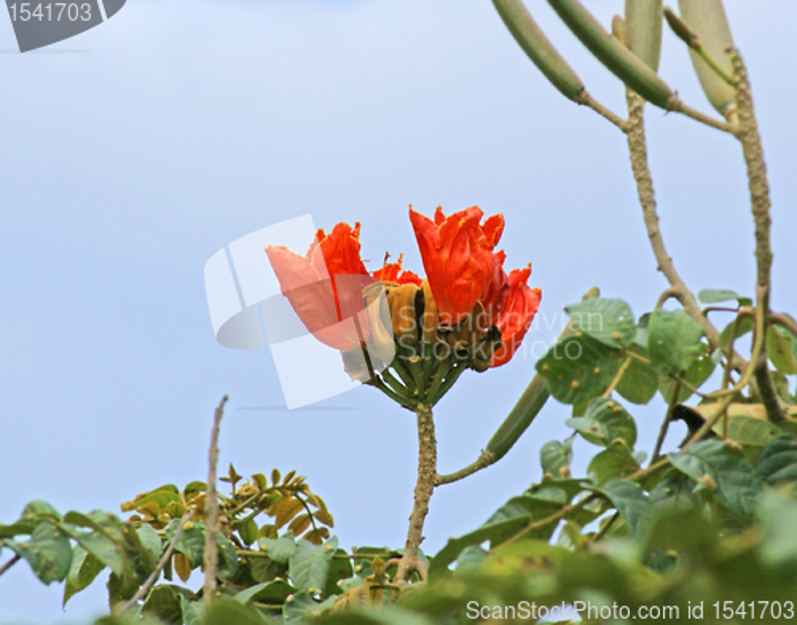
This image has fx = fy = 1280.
What distance separates the brown twig at (211, 511) from the vine stem at (759, 222)? A rough figure will do.
36 cm
What distance separates the spot at (343, 283) from the green leaf at (501, 528)? A rough figure will do.
41 cm
What distance separates the spot at (467, 247) from the spot at (639, 514)? A rough figure will do.
38 cm
